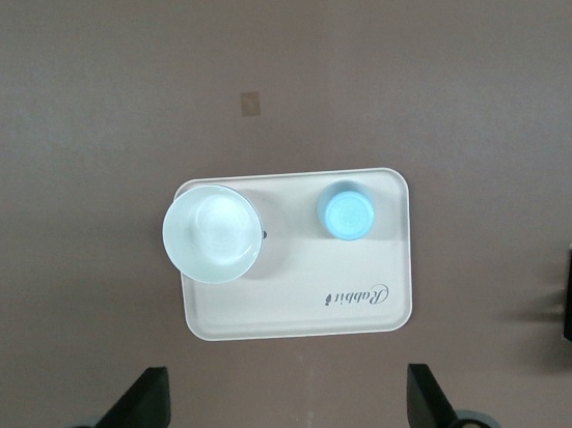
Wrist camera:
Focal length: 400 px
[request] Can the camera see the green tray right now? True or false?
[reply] False.
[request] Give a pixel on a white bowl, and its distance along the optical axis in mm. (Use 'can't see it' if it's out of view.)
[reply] 213,232, 515 millimeters
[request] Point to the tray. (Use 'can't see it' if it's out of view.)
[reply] 292,300
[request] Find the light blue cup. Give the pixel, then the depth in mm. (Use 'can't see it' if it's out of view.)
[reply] 346,212, 423 millimeters
